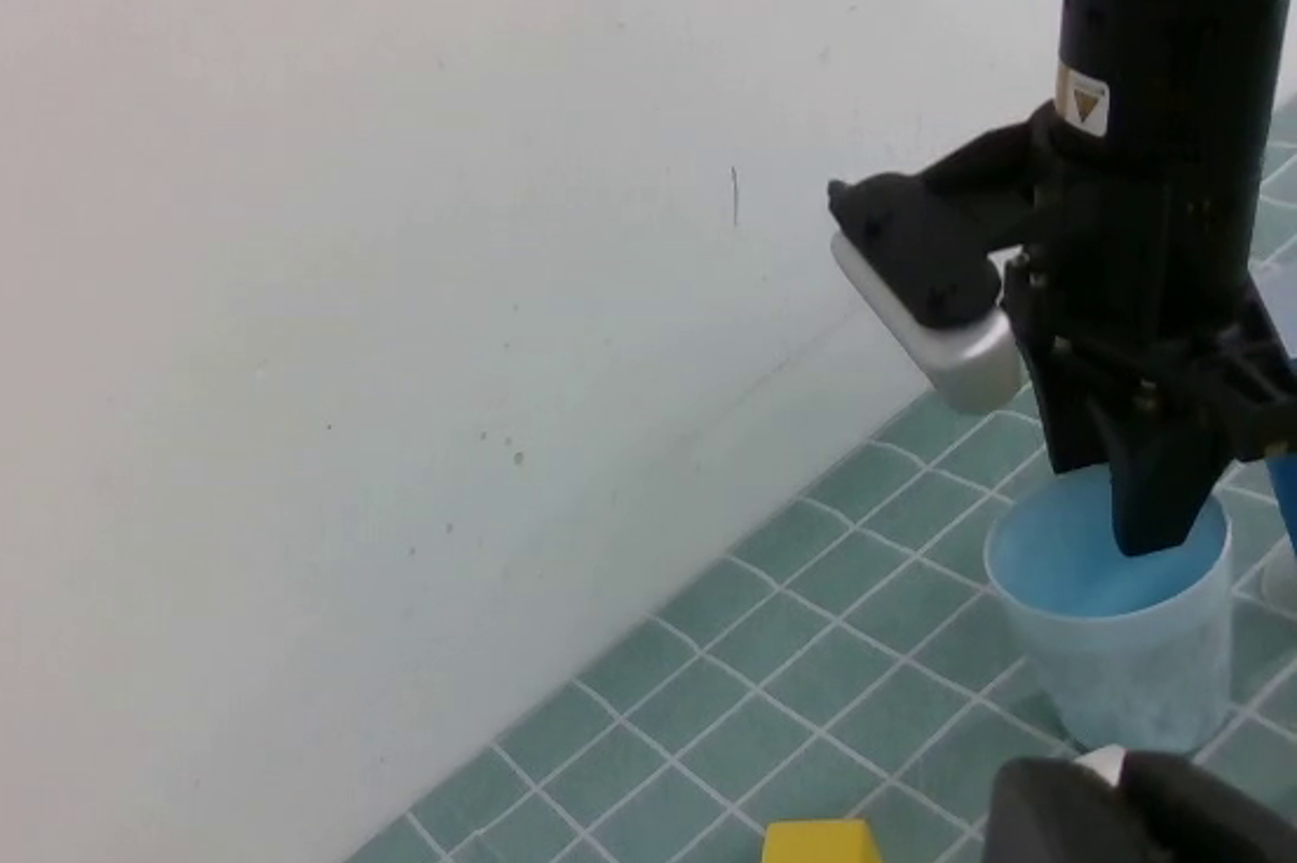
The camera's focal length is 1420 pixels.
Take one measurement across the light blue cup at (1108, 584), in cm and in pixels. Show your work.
Real span ≈ 9.9 cm
Edge pixels: (1108, 472), (1108, 742)
Span in the image = 742 − 472 = 270 px
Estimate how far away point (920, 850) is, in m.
0.523
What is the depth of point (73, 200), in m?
0.493
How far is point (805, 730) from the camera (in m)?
0.593
